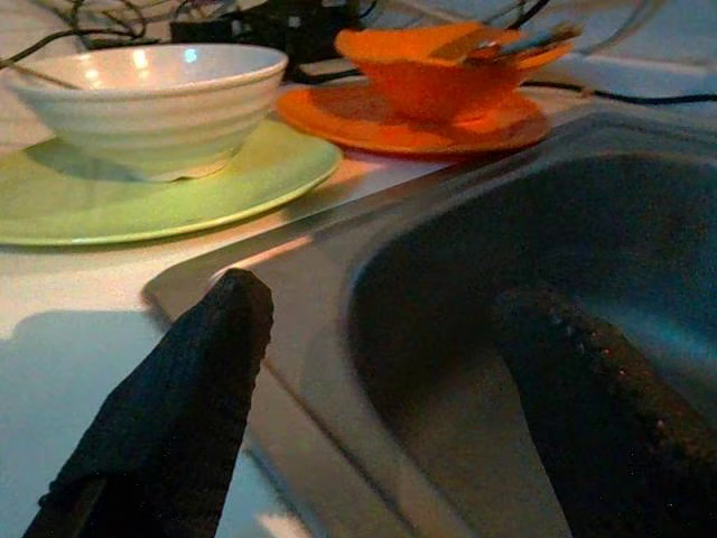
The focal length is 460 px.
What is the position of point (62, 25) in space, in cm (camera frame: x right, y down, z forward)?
(-41.4, -33.3, 65.3)

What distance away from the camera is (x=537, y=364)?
0.084m

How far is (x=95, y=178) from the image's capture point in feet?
0.940

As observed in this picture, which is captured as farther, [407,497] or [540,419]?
[407,497]

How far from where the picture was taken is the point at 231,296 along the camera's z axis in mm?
87

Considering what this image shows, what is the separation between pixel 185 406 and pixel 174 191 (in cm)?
23.1

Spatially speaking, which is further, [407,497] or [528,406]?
[407,497]

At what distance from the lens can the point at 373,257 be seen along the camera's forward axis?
0.224 m

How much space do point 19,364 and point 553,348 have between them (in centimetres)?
18.5

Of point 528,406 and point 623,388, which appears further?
point 528,406

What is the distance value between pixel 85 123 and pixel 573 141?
325 millimetres

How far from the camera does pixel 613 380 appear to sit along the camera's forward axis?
0.215ft

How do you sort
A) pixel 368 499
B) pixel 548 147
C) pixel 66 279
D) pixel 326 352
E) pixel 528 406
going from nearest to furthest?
pixel 528 406, pixel 368 499, pixel 326 352, pixel 66 279, pixel 548 147

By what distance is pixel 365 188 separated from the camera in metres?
0.279

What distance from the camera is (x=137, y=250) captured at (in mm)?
226

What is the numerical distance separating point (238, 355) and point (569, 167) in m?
0.308

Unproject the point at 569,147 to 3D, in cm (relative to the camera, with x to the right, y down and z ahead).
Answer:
(16.4, -8.3, 33.5)

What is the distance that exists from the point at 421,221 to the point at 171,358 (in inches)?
7.73

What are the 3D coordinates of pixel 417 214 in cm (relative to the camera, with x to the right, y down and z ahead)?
(3.7, -2.5, 25.5)

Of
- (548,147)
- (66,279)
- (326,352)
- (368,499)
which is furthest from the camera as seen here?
(548,147)

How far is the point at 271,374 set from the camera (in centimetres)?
15.6

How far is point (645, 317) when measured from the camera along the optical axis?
36.7 centimetres

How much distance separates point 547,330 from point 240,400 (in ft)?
0.187
